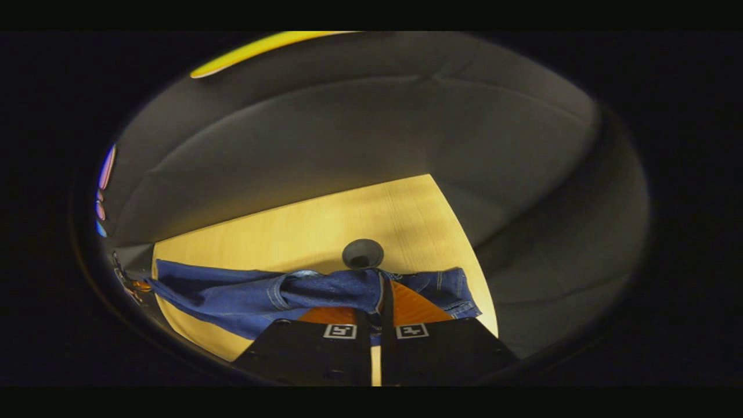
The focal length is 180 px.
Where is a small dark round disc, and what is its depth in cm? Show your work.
Pixel: (363, 253)
Edges: (341, 255), (383, 253)
Apparent size = sqrt((383 - 341)**2 + (255 - 253)**2) = 42 px
Physical size ~ 5.2 cm
Depth = focal length * physical size / apparent size = 180 * 5.2 / 42 = 22.3 cm
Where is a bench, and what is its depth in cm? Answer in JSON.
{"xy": [325, 226], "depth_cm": 25.4}
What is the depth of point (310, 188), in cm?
25.6
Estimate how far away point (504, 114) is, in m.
0.166
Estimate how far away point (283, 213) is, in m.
0.275
